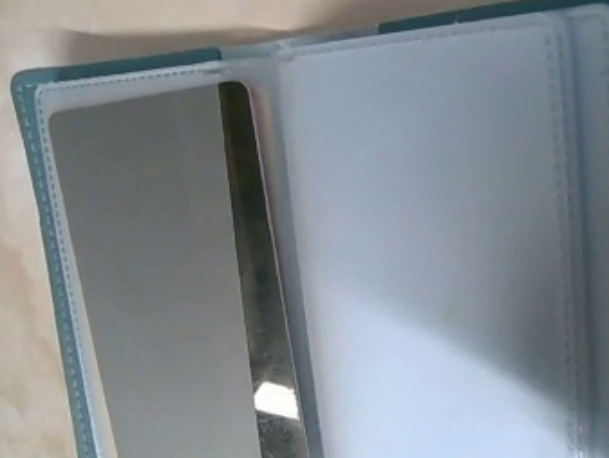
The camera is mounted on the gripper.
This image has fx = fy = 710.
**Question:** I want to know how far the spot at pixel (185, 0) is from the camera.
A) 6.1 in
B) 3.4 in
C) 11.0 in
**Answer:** A) 6.1 in

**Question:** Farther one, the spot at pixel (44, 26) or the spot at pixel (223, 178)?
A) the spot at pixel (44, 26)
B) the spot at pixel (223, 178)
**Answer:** A) the spot at pixel (44, 26)

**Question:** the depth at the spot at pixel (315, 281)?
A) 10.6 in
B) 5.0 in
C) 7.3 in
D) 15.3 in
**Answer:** B) 5.0 in

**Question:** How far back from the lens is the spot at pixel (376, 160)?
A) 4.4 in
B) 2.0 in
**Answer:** A) 4.4 in

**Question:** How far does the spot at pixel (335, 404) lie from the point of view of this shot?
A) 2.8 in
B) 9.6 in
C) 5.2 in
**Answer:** C) 5.2 in

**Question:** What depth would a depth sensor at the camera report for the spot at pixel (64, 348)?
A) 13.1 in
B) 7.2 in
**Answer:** B) 7.2 in

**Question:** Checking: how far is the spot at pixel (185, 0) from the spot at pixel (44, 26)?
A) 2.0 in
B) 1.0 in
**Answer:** A) 2.0 in

